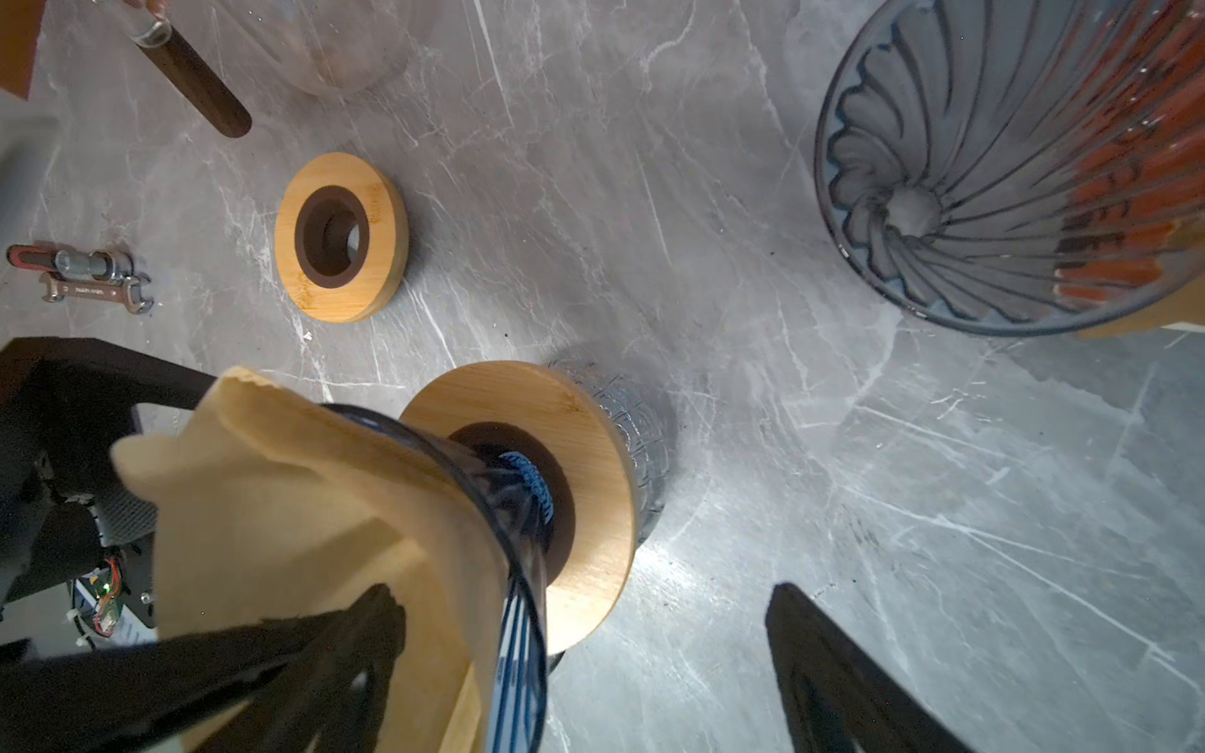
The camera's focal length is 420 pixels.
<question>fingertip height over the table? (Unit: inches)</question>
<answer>I'd estimate 6.0 in.</answer>
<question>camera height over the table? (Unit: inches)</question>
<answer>It's 9.4 in up.</answer>
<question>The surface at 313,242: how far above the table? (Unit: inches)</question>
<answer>It's 0.9 in up.</answer>
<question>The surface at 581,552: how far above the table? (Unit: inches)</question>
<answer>Its height is 4.3 in.</answer>
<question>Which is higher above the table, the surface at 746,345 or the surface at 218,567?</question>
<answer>It's the surface at 218,567.</answer>
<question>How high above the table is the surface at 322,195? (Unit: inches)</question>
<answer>Its height is 1.1 in.</answer>
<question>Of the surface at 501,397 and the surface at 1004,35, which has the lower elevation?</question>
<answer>The surface at 1004,35 is lower.</answer>
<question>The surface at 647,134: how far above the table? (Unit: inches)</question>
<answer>Its height is 0.0 in.</answer>
